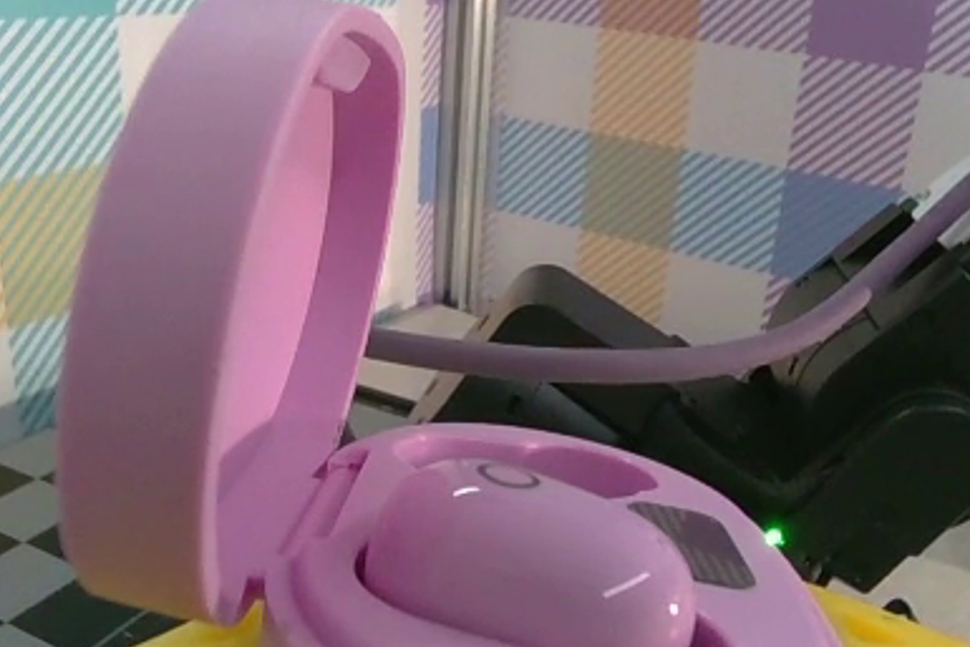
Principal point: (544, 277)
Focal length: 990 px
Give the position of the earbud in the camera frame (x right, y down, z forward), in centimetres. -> [-0.2, 1.7, 5.9]
